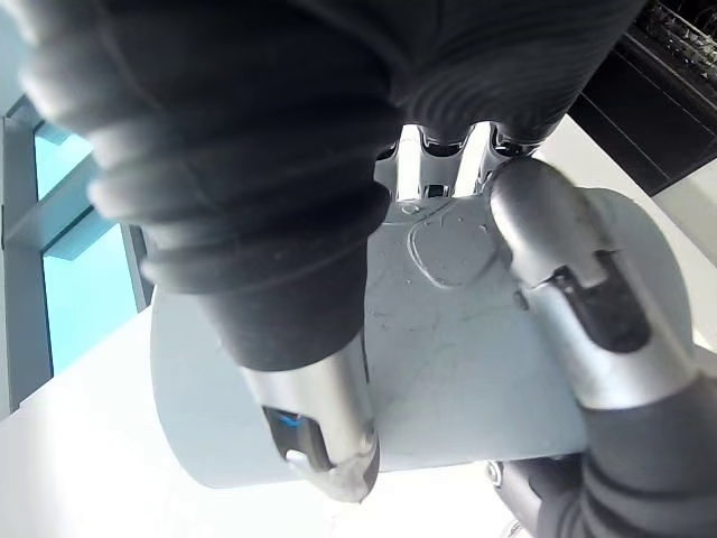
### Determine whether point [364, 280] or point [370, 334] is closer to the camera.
point [364, 280]

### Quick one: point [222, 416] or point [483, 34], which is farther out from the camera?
point [222, 416]

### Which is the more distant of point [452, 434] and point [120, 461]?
point [120, 461]

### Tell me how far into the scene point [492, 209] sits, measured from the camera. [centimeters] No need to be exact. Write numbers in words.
seven centimetres

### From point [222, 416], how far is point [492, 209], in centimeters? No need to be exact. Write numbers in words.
eight centimetres

